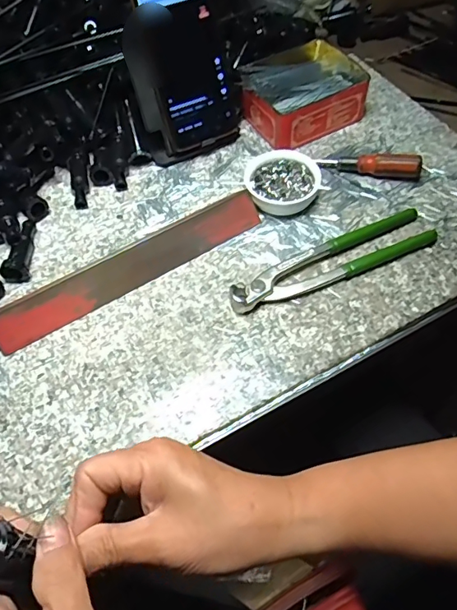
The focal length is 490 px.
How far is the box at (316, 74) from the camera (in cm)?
54.5
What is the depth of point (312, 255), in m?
0.428
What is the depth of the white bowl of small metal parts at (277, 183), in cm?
48.3
